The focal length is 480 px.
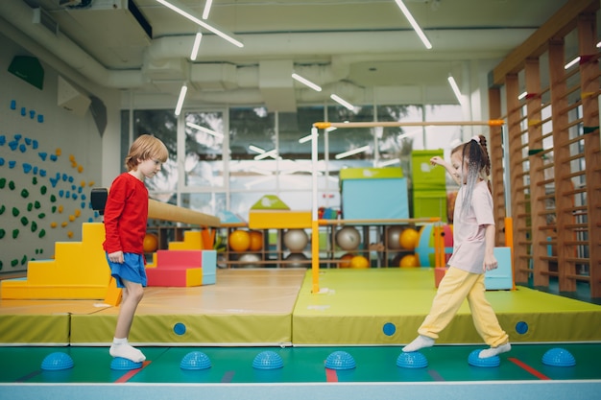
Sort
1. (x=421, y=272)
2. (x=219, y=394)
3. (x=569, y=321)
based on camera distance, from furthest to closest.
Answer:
(x=421, y=272) → (x=569, y=321) → (x=219, y=394)

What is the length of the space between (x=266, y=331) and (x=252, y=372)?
55 cm

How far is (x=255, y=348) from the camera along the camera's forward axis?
3.01m

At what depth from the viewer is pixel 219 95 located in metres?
10.5

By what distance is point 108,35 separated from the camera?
319 inches

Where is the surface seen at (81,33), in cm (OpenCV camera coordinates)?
(-379, -289, 831)

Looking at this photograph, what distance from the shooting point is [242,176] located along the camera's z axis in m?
11.2

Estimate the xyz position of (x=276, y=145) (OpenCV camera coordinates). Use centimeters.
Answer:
(-57, -128, 1126)

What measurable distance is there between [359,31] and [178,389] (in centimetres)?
754

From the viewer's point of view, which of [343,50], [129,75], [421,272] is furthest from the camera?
[129,75]

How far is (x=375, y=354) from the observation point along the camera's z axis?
285 centimetres

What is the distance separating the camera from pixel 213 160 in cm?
1125

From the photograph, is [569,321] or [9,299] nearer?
[569,321]

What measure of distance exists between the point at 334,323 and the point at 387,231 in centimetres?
610

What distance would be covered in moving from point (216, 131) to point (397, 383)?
9.79 meters

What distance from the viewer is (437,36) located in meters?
8.09

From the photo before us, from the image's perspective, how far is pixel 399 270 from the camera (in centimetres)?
695

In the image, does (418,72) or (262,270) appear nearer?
(262,270)

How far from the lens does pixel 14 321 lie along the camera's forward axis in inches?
121

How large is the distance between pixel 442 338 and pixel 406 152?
849cm

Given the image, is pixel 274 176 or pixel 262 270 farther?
pixel 274 176

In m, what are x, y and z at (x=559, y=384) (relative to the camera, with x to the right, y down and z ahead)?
(1.13, 0.81, 2.11)

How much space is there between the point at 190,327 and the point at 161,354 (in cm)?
25
